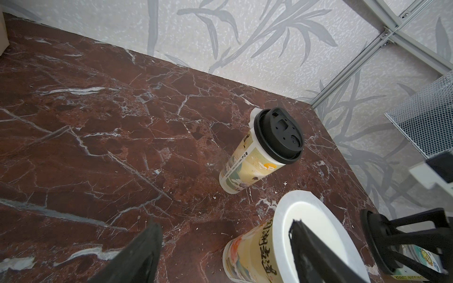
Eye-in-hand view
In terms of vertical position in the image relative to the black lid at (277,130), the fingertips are further down.
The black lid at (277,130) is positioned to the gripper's right.
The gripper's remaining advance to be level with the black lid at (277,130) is 5.7 in.
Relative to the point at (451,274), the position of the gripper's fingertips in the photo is higher.
